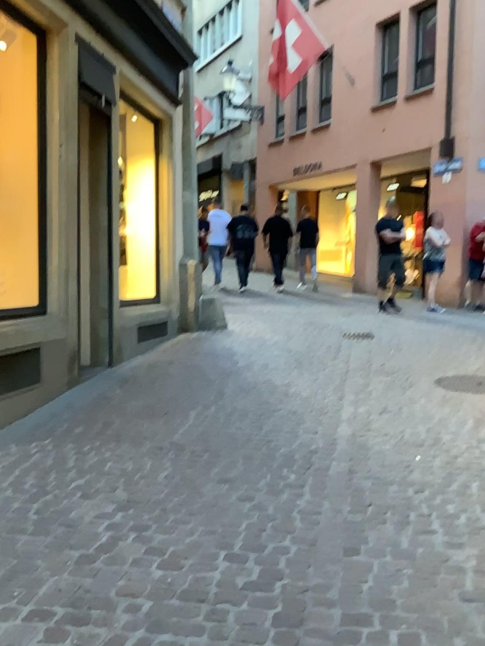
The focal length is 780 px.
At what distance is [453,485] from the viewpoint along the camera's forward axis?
142 inches

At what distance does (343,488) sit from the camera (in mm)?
3619

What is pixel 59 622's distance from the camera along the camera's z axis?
93.4 inches

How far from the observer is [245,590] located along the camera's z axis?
2.61m

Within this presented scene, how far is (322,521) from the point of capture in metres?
3.23

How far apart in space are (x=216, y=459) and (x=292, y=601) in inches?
62.3

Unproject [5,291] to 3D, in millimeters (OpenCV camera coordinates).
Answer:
(-1488, -193, 4946)

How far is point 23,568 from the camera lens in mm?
2748

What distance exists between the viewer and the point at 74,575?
2697mm

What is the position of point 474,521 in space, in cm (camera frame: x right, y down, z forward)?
(97, 83, 317)

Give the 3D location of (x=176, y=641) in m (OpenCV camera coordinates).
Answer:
(-0.20, 0.94, 2.28)

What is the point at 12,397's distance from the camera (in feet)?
15.7

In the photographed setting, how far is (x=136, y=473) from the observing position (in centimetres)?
381
